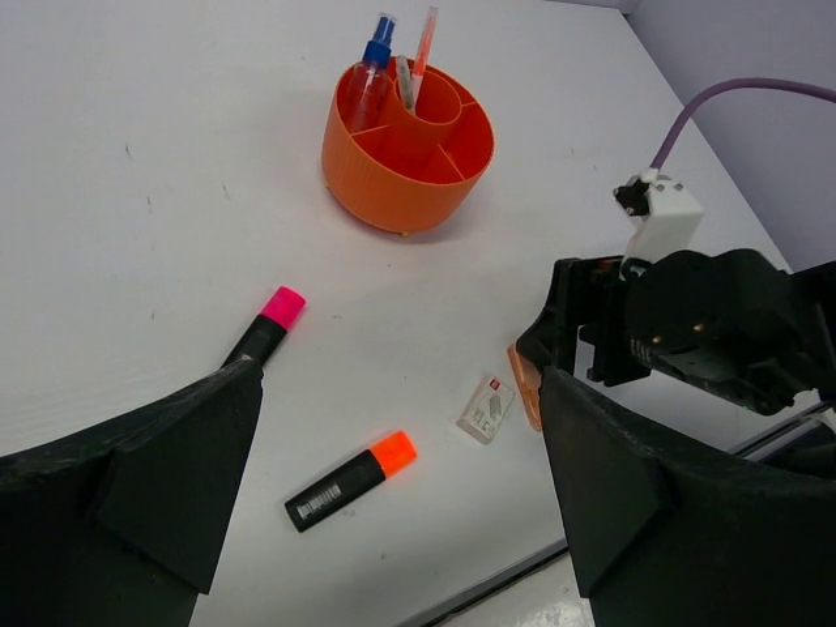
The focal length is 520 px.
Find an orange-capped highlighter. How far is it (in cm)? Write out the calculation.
Position in the image: (349, 478)
Opposite edges: (291, 518), (411, 441)
Size in pixels = √((411 - 291)² + (518 - 441)²) = 143 px
Actual size ≈ 10.5 cm
Depth = focal length × actual size / size in pixels = 520 × 10.5 / 143 = 38.2 cm
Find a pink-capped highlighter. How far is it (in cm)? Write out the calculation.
Position in the image: (265, 327)
Opposite edges: (252, 323), (279, 343)
Size in pixels = √((279 - 252)² + (343 - 323)²) = 34 px
Actual size ≈ 2.6 cm
Depth = focal length × actual size / size in pixels = 520 × 2.6 / 34 = 39.8 cm
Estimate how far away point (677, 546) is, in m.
0.07
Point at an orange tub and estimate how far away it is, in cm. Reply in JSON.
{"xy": [409, 144], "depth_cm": 45.0}
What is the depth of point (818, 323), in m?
0.28
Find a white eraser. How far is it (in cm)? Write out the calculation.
Position in the image: (487, 408)
Opposite edges: (470, 399), (503, 418)
Size in pixels = √((503 - 470)² + (418 - 399)²) = 38 px
Actual size ≈ 3.3 cm
Depth = focal length × actual size / size in pixels = 520 × 3.3 / 38 = 45.2 cm
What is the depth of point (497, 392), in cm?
45.4
